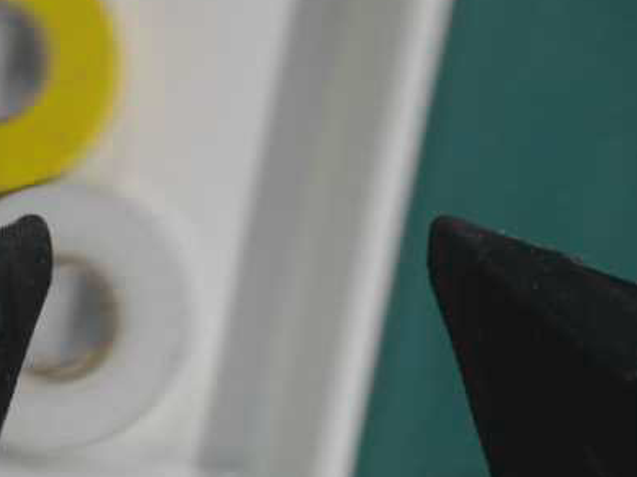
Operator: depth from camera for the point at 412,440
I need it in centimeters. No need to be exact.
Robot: 32 centimetres
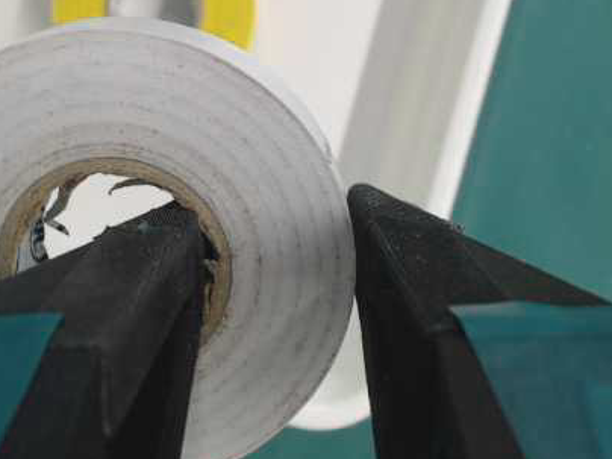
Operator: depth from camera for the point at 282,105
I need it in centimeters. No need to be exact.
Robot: 14 centimetres
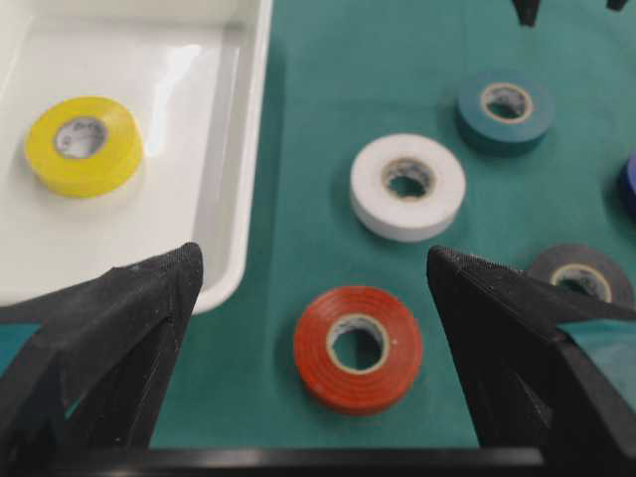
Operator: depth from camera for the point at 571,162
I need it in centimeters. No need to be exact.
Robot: 46 centimetres
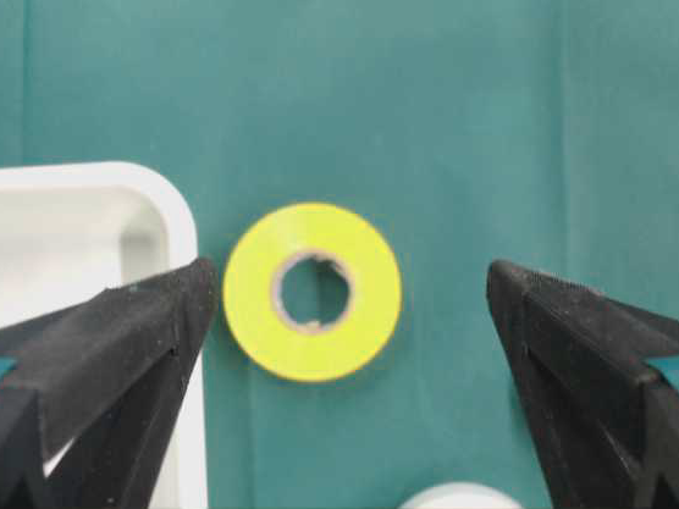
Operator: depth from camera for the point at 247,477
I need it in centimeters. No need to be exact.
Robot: 34 centimetres
